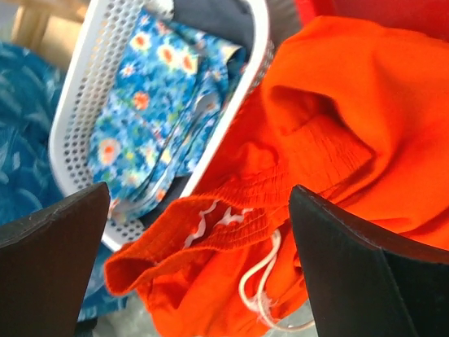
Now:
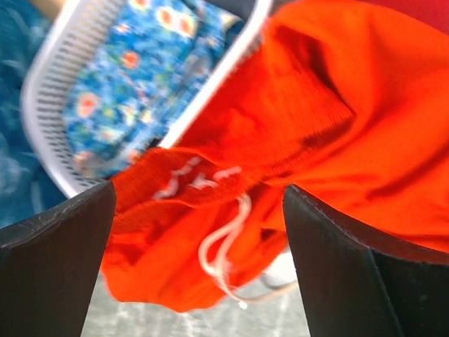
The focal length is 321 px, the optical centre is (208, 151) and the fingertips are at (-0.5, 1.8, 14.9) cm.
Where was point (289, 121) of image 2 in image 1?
[304, 179]
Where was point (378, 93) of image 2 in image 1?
[395, 128]
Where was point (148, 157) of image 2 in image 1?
[173, 208]
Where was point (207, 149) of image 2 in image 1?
[229, 191]
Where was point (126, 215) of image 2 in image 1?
[162, 263]
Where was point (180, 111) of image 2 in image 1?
[197, 151]
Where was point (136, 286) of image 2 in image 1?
[182, 326]
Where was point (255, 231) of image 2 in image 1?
[289, 268]
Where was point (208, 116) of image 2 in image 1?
[226, 154]
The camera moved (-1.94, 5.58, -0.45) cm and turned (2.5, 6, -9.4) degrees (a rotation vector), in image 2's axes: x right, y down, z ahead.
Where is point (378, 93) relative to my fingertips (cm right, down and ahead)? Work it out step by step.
In image 1: (395, 128)
Lens distortion: small
Corrected for the turn = (395, 128) rotated by (-2.5, -6, 9.4) degrees = (353, 169)
Disparity in y = 169 - 93 = 76 px
Pixels from centre = 169 - 151 = 18 px
Depth = (focal length * move down - pixels from centre * move ahead) / disparity = (321 * 5.58 - 18 * (-0.45)) / 76 = (1791.18 - (-8.1)) / 76 = 1799.28 / 76 = 23.7 cm
Right of the camera = (x - centre x) * depth / focal length = (378 - 208) * 23.7 / 321 = 12.6 cm
Down from the camera = (y - centre y) * depth / focal length = (93 - 151) * 23.7 / 321 = -4.3 cm
From the fingertips = (right, down, depth) - fingertips = (12.6, -4.3, 23.7) - (-0.5, 1.8, 14.9) = (13.1, -6.1, 8.8) cm
Is that point where the fingertips would close? no
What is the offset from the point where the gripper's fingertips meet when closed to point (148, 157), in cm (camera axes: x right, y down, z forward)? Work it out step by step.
In image 1: (173, 208)
Lens distortion: small
Corrected for the turn = (173, 208) rotated by (-2.5, -6, 9.4) degrees = (128, 214)
Disparity in y = 214 - 157 = 57 px
Pixels from centre = 214 - 151 = 63 px
Depth = (focal length * move down - pixels from centre * move ahead) / disparity = (321 * 5.58 - 63 * (-0.45)) / 57 = (1791.18 - (-28.35)) / 57 = 1819.53 / 57 = 31.9 cm
Right of the camera = (x - centre x) * depth / focal length = (148 - 208) * 31.9 / 321 = -6.0 cm
Down from the camera = (y - centre y) * depth / focal length = (157 - 151) * 31.9 / 321 = 0.6 cm
From the fingertips = (right, down, depth) - fingertips = (-6.0, 0.6, 31.9) - (-0.5, 1.8, 14.9) = (-5.5, -1.2, 17.0) cm
Is that point where the fingertips would close? no
